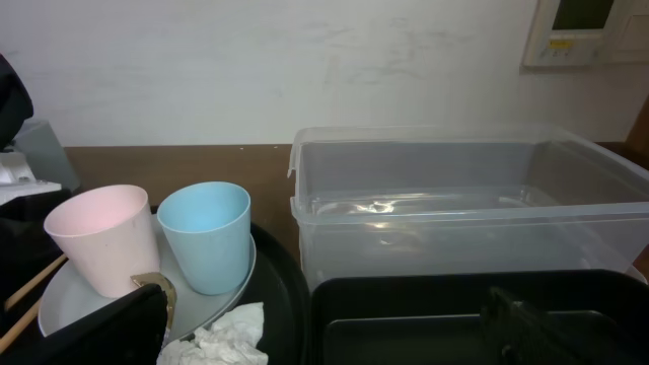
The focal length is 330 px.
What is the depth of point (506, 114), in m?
0.604
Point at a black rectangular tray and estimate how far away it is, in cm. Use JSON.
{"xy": [400, 320], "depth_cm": 28.5}
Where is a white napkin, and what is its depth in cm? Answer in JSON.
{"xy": [221, 346], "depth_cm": 23.0}
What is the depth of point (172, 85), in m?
0.581
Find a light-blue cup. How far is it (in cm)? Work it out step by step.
Location: (204, 212)
Opposite edges: (203, 183), (203, 293)
Size in the image = 293 - 183 = 110 px
True size ≈ 10.2 cm
Depth = focal length × true size / size in the image = 330 × 10.2 / 110 = 30.6 cm
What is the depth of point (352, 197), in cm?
44.5
